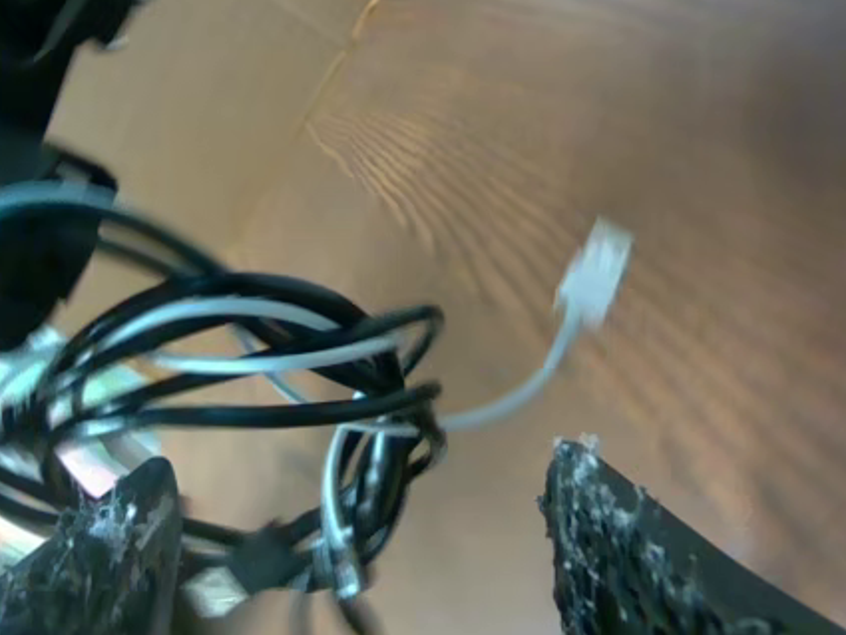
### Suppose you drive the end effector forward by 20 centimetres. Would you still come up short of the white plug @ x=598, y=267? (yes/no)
yes

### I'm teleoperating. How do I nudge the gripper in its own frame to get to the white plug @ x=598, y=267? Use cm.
right by 13, down by 7, forward by 24

